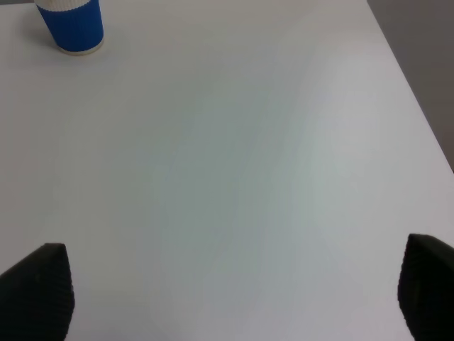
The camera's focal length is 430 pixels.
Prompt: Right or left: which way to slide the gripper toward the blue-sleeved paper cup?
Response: left

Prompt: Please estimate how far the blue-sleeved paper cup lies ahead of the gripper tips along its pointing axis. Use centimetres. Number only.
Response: 39.2

